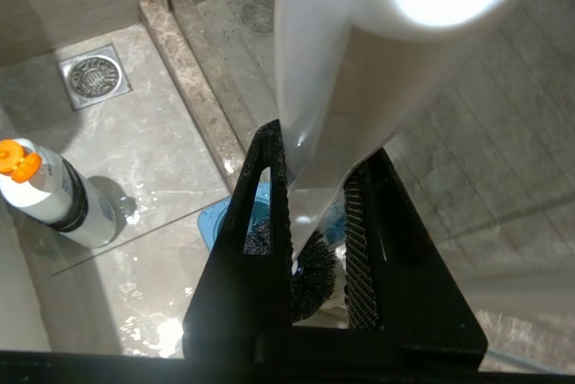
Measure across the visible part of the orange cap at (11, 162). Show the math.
Physical span ≈ 2.8 cm
Endpoints: (6, 174), (21, 146)
Span in the image = √((21 - 6)² + (174 - 146)²) = 32 px
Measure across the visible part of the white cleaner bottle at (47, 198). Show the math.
Physical span ≈ 6.7 cm
Endpoints: (35, 219), (69, 163)
Span in the image = √((69 - 35)² + (219 - 163)²) = 66 px
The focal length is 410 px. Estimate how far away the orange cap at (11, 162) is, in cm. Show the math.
Distance from the camera = focal length × physical span / span in the image = 410 × 2.8 / 32 = 35.9 cm
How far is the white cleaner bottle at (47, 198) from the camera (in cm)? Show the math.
Distance from the camera = focal length × physical span / span in the image = 410 × 6.7 / 66 = 41.6 cm
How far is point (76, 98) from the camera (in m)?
0.675
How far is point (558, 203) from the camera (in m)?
0.690
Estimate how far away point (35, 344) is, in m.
0.507
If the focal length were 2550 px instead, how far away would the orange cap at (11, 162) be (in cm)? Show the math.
Distance from the camera = focal length × physical span / span in the image = 2550 × 2.8 / 32 = 223.1 cm
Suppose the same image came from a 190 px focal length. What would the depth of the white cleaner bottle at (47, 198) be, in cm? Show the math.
Distance from the camera = focal length × physical span / span in the image = 190 × 6.7 / 66 = 19.3 cm
